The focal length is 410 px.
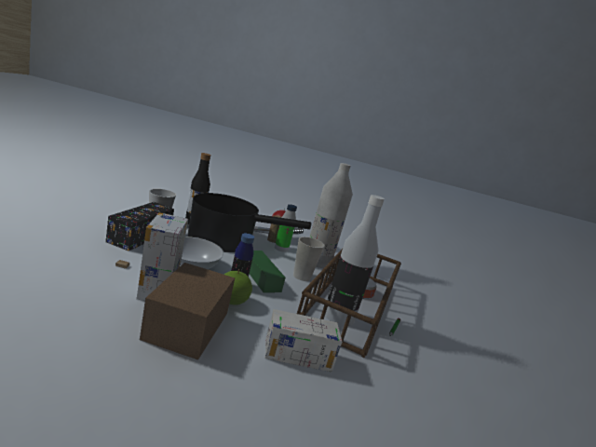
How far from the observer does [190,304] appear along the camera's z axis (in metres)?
0.697

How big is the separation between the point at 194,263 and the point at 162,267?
14.7 centimetres

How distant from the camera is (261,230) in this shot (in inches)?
54.37

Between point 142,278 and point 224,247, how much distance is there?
36.4cm

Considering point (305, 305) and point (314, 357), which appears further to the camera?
point (305, 305)

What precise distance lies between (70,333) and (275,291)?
0.473m

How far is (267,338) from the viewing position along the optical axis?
2.567ft

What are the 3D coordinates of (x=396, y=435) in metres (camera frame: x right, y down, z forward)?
(0.155, 0.338, 0.666)

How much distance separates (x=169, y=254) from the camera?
2.613ft

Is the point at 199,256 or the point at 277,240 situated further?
the point at 277,240

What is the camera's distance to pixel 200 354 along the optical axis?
0.708m

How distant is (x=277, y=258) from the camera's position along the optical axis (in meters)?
1.215

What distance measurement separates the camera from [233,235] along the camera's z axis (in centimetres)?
114.9

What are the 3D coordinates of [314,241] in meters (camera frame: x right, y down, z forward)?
(0.043, 0.050, 1.138)

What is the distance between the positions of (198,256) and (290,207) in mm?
325

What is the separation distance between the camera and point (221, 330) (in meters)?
0.803

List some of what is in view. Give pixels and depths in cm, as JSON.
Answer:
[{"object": "cup", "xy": [306, 257], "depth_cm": 108.6}, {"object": "box", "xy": [186, 310], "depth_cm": 67.8}, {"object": "bottle", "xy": [356, 264], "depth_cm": 90.0}, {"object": "pot", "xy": [228, 224], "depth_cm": 113.1}]

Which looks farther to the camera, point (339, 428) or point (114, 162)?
point (114, 162)
